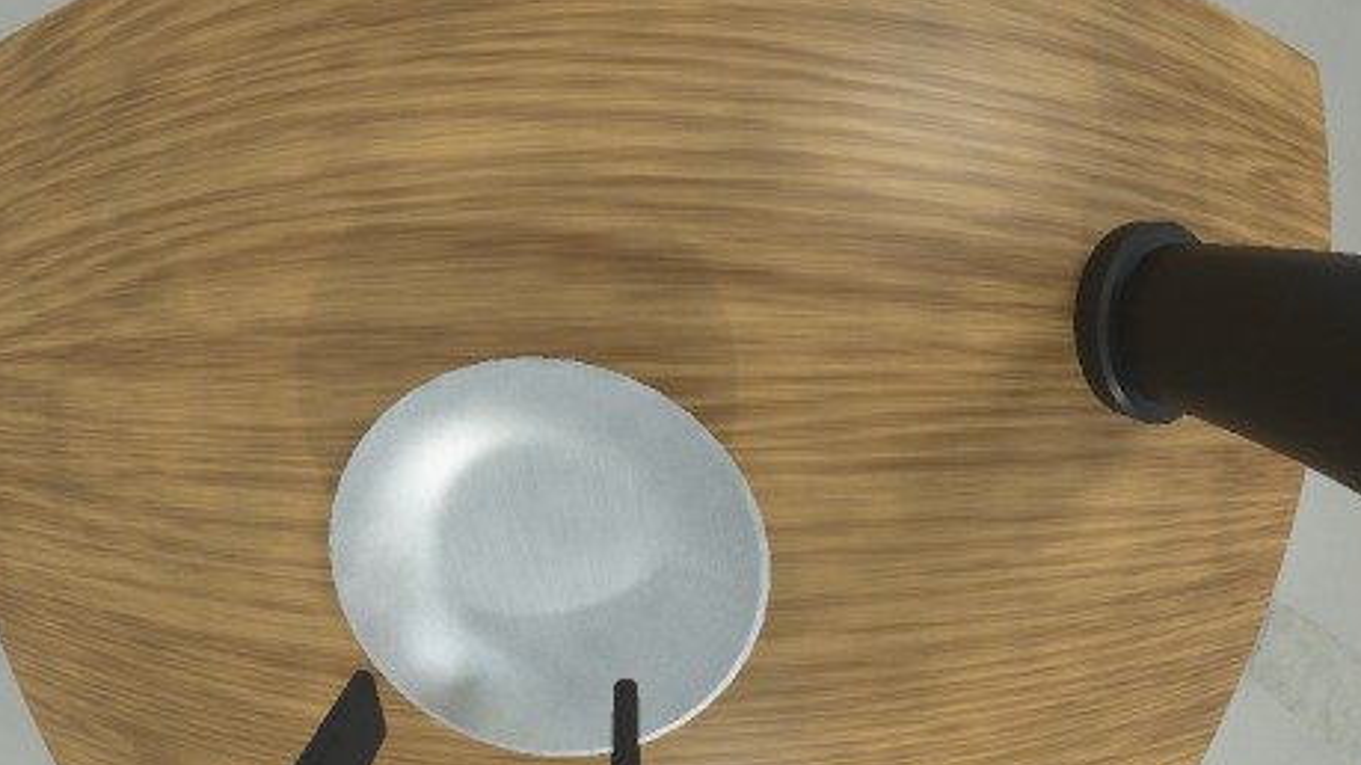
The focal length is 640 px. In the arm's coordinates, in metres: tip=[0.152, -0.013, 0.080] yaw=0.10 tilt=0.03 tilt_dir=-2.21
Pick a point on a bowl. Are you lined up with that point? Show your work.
Bowl: at (547, 555)
Where the gripper would land: (545, 557)
Gap right in the picture ≈ 0.001 m
Gap up in the picture ≈ 0.001 m
Picture right, in the arm's axes = (cos(yaw), sin(yaw)) = (cos(0.10), sin(0.10)) = (0.995, 0.100)
Picture up, in the arm's axes = (-sin(yaw), cos(yaw)) = (-0.100, 0.995)
Move = gap right × picture right + gap up × picture up = 0.001 × (0.995, 0.100) + 0.001 × (-0.100, 0.995) = (0.001, 0.001) m
New position = tip + move = (0.152, -0.013) + (0.001, 0.001) = (0.153, -0.012) m
Length of the move = √(0.001² + 0.001²) = 0.001 m
Lined up (within 0.02 m)? 0.001 < 0.02, so yes
